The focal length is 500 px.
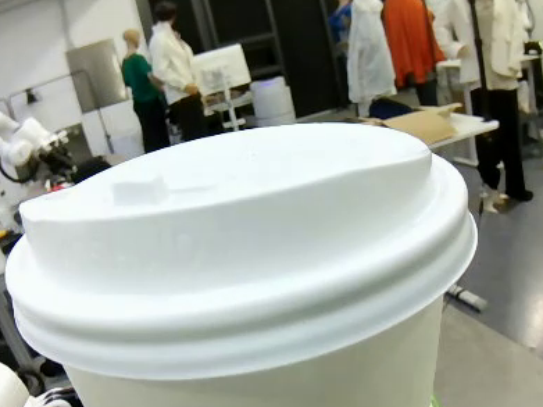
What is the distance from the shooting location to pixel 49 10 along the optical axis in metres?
5.52

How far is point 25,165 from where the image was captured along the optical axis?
81.93 inches

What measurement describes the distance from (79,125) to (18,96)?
2.830 ft

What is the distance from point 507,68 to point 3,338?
3.06 m

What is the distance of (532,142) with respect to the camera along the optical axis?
4239 millimetres

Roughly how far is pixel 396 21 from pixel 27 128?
3.42 meters

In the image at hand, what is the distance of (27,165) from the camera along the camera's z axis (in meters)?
2.08

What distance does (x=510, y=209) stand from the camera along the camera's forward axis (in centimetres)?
307.2

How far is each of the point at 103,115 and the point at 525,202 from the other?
4.85m

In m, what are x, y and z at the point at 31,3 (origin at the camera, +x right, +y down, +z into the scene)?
(-2.874, -2.512, 5.389)

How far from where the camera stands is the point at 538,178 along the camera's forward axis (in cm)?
344.3

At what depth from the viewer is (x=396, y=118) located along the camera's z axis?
1.86 meters

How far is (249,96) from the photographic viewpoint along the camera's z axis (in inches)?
214.07

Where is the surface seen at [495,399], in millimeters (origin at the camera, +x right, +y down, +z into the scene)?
(816, 686, 1611)

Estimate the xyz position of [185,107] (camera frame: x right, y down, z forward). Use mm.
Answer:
(-718, -816, 4198)

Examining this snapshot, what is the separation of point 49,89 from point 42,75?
0.20 meters

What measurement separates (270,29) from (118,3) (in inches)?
77.39

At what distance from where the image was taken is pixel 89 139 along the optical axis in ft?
19.64

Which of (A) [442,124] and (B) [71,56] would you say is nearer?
(A) [442,124]

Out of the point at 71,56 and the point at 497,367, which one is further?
the point at 71,56
